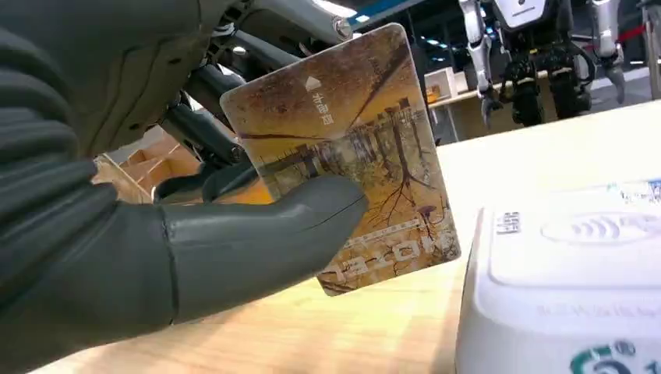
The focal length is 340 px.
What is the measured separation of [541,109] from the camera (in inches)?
82.41

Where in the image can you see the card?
(350, 153)

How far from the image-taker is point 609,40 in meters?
1.710

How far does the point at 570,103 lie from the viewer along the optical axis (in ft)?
6.212

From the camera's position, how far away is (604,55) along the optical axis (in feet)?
5.685

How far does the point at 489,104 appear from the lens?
7.502ft
